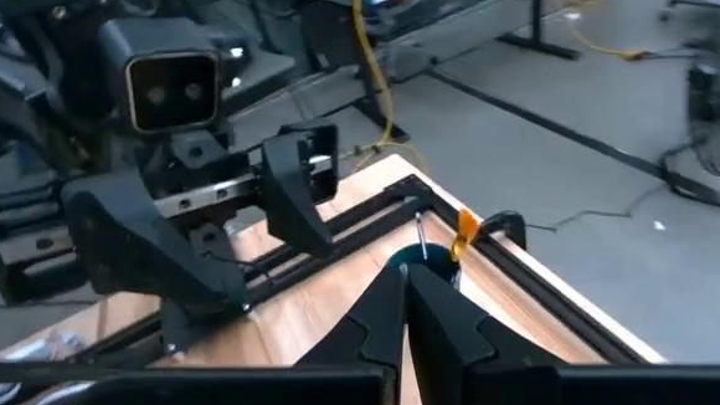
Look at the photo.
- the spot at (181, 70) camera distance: 20.3 centimeters
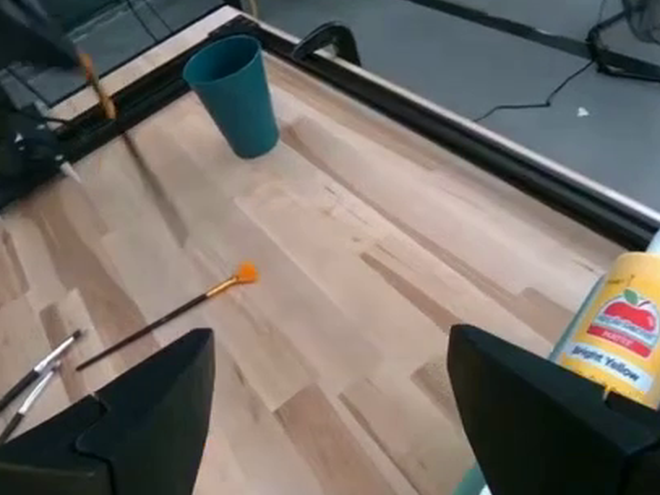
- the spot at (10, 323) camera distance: 49.7 centimeters
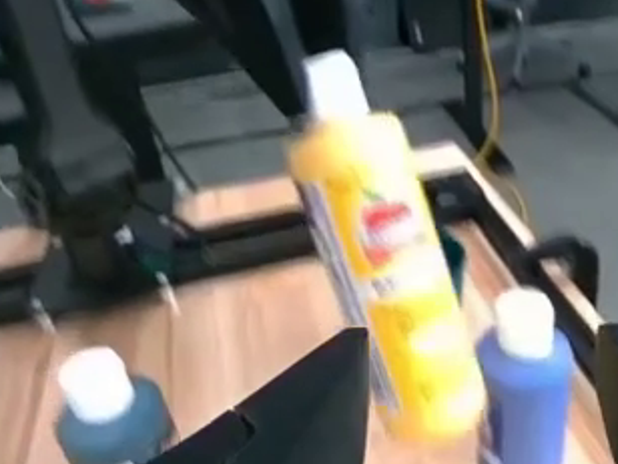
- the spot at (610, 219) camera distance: 207.9 centimeters
